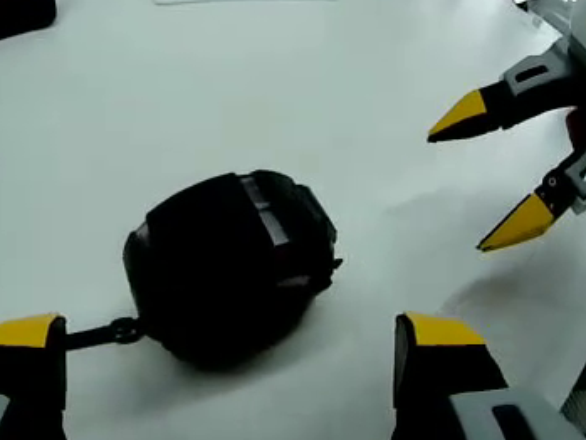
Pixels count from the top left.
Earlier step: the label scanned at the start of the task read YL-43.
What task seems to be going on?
Handling a black object by its strap
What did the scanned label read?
The scanned label read YL-43.
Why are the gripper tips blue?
The gripper tips are yellow and black, not blue.
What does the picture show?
A rounded black object with a strap sits on a pale surface, with yellow-tipped robot grippers around it.
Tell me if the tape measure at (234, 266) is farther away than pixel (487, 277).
no
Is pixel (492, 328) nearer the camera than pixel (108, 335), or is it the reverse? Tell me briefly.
Pixel (108, 335), it seems.
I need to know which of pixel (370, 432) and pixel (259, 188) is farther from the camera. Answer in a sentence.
Pixel (370, 432), it's more distant.
